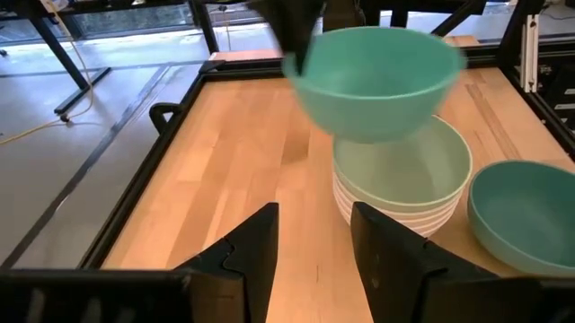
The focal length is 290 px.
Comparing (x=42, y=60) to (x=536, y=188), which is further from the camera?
(x=42, y=60)

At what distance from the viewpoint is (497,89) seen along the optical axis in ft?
1.996

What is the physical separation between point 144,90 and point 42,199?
1231mm

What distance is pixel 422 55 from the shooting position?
276 mm

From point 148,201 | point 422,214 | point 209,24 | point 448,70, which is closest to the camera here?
point 448,70

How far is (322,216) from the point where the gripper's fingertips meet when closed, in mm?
344

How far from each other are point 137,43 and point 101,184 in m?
2.339

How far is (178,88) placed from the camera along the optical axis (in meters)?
2.562

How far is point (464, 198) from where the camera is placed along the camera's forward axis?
434mm

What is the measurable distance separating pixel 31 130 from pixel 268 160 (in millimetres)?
2785

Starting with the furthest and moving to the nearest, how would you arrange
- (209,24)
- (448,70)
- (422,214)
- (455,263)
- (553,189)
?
1. (209,24)
2. (553,189)
3. (422,214)
4. (448,70)
5. (455,263)

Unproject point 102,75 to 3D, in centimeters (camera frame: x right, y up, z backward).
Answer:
(-190.0, 90.2, -292.0)

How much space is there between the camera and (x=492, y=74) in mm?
647

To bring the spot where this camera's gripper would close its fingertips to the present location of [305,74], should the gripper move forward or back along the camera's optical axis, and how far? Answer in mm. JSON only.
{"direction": "forward", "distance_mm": 186}

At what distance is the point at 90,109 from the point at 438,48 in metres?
2.933

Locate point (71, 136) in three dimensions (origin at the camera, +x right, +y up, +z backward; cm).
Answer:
(-169.6, 21.6, -223.0)

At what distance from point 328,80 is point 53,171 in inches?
92.62

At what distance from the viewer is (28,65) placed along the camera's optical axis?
3.284 metres

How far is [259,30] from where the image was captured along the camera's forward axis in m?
3.131

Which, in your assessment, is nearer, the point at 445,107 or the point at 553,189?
the point at 553,189

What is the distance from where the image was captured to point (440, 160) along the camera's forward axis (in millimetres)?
372

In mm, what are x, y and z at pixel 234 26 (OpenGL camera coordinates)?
(-620, 1554, -3250)

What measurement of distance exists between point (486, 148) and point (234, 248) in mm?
557

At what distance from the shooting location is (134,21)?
3.291 metres

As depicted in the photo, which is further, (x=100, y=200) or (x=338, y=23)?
(x=100, y=200)

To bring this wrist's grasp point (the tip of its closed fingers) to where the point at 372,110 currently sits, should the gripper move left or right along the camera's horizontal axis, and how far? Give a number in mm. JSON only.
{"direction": "right", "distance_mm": 50}

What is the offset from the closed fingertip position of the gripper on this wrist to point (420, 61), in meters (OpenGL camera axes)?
(0.116, 0.118, -0.168)
